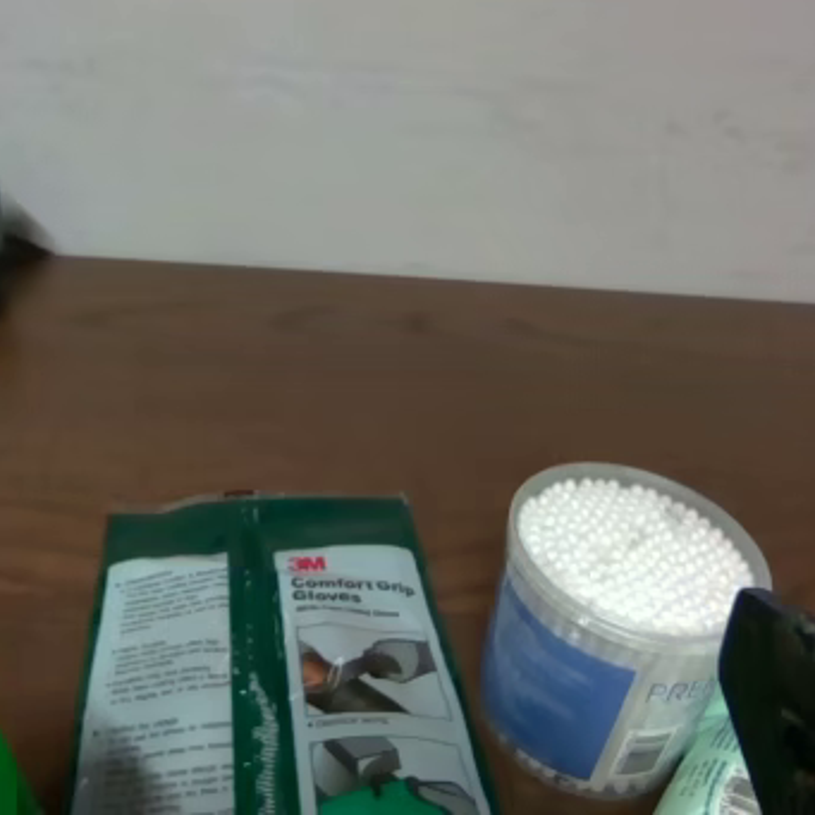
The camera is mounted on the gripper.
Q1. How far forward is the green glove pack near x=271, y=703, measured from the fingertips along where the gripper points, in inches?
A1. around 4.7 inches

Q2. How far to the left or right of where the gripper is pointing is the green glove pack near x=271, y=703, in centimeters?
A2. 1.6 centimeters to the left

